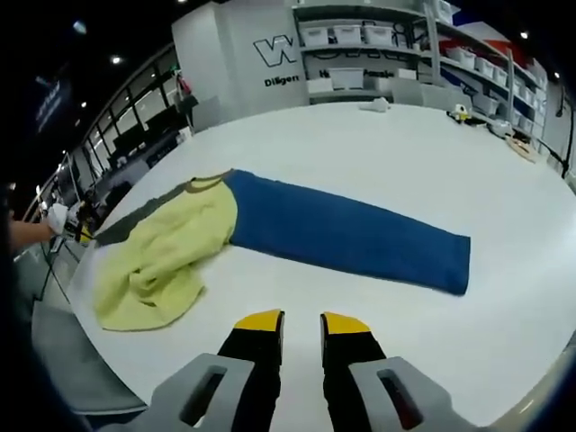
1. What is the depth value of the point at column 234, row 171?
1: 397 mm
2: 213 mm
1
2. How far does the camera sit from the long blue panel near column 347, row 233?
1: 224 mm
2: 398 mm
1
3. How far away from the viewer does the point at column 184, row 107 sit?
1: 1896 mm
2: 1121 mm
3: 663 mm
4: 3207 mm
1
4. Estimate the camera's range to the point at column 355, row 130.
1: 190 mm
2: 489 mm
3: 305 mm
2
5. Depth to the point at column 321, row 184, please.
1: 122 mm
2: 311 mm
3: 195 mm
2
6. Depth order question: does the point at column 213, row 308 come after the point at column 285, row 103 going away from the camera?
1: No
2: Yes
1
